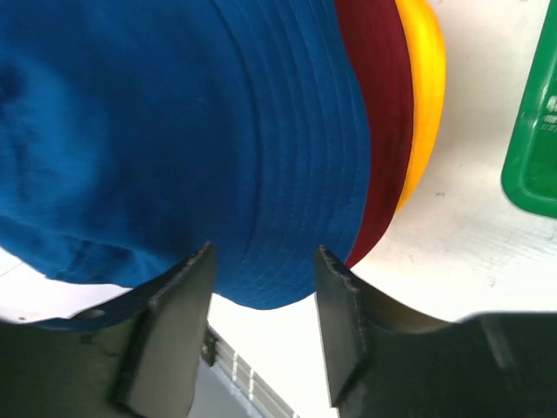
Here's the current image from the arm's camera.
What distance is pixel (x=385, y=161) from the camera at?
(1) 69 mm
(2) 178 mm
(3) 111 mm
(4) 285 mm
2
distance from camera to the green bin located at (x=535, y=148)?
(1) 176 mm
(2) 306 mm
1
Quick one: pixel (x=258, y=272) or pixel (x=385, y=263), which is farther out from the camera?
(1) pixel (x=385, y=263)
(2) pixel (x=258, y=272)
1
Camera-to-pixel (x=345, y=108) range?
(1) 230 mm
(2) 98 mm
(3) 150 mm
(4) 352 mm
3
